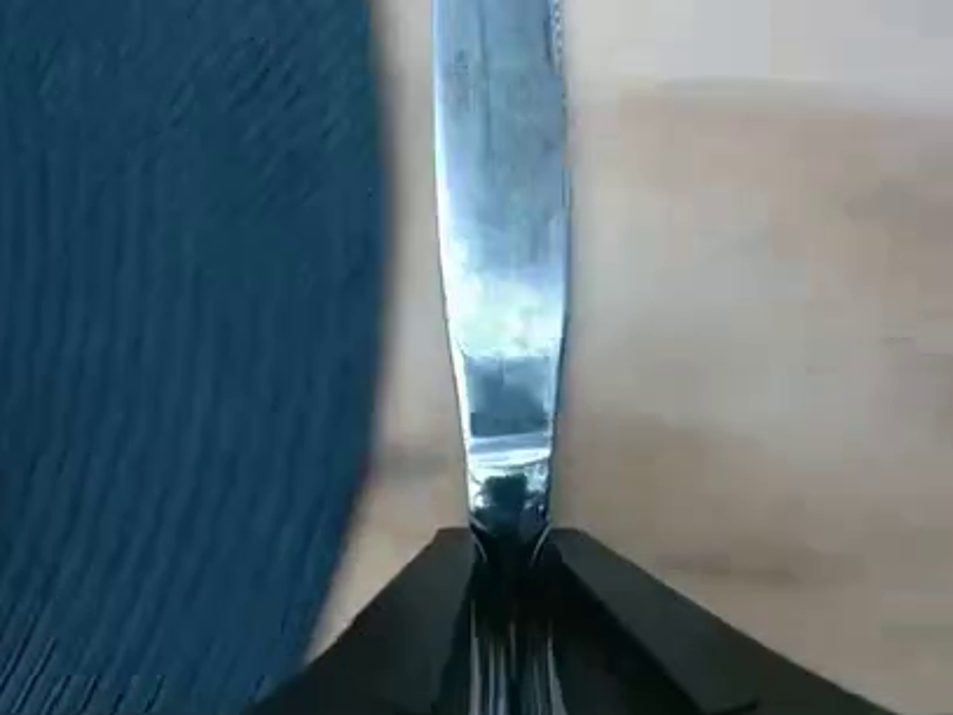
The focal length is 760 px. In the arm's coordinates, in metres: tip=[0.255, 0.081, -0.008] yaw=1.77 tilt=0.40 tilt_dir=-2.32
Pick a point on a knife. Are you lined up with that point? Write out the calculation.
Knife: at (497, 259)
Going straight down, the gripper lands at: (508, 556)
Error right in the image ≈ -0.002 m
Error up in the image ≈ 0.043 m
Image right, in the arm's axes = (cos(yaw), sin(yaw)) = (cos(1.77), sin(1.77)) = (-0.198, 0.980)
Image up, in the arm's axes = (-sin(yaw), cos(yaw)) = (-0.980, -0.198)
Move = error right * image right + error up * image up = -0.002 * (-0.198, 0.980) + 0.043 * (-0.980, -0.198) = (-0.042, -0.010) m
Goal = tip + move = (0.255, 0.081) + (-0.042, -0.010) = (0.213, 0.071) m
Distance to move = sqrt((-0.042)^2 + (-0.010)^2) = 0.043 m
Lined up (within 0.02 m)? 0.043 >= 0.02, so no
